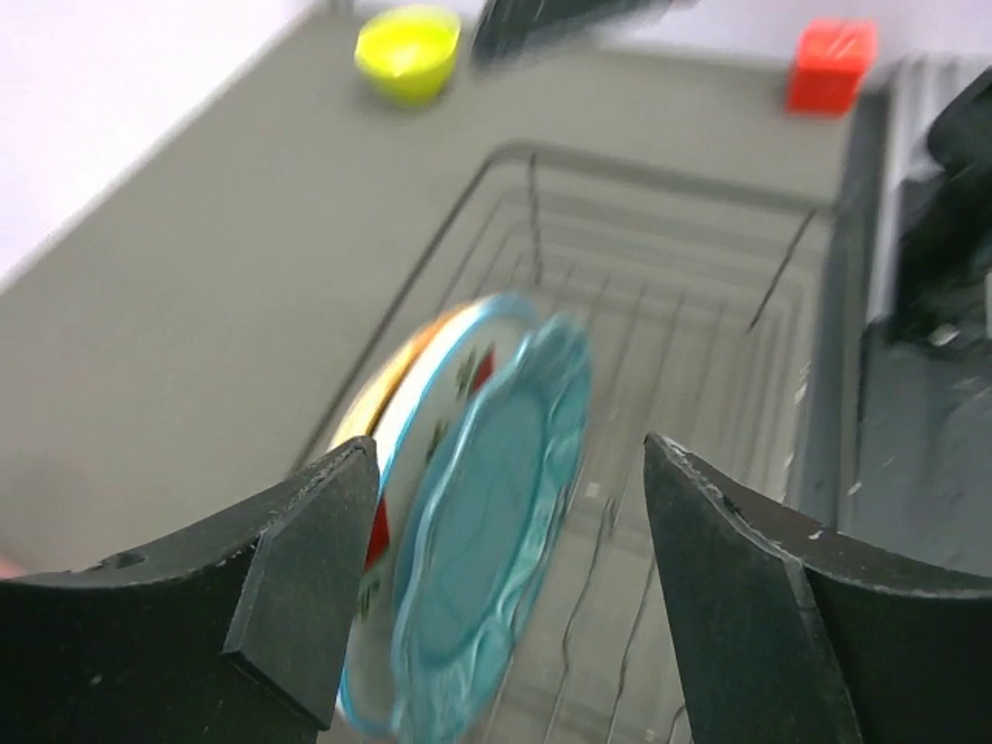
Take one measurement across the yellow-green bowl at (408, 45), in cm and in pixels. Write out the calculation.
Actual span ≈ 10.9 cm
Edge pixels: (355, 55), (454, 55)
Span in pixels = 454 - 355 = 99 px
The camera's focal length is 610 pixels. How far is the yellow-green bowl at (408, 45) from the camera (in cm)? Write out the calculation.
Depth = focal length × actual span / span in pixels = 610 × 10.9 / 99 = 67.2 cm
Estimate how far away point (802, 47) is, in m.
0.599
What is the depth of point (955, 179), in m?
0.409
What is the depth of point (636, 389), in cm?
45.1
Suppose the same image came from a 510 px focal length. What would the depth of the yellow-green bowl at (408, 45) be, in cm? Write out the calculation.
Depth = focal length × actual span / span in pixels = 510 × 10.9 / 99 = 56.2 cm
